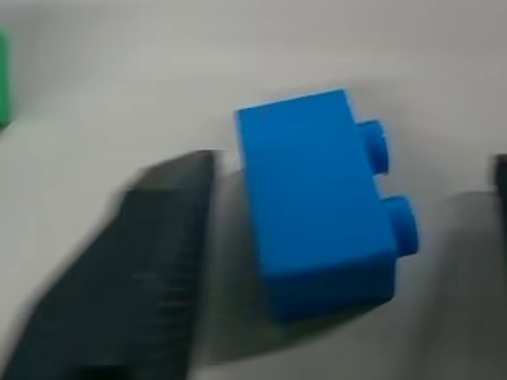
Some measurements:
> A hand reaching in from which edge of the photo is more likely to knock the blue block at (332, 242), right or left?
right
> If you stood where the camera is, facing the same way, which way, left or right, would you turn your head to look straight at the blue block at (332, 242)?
right
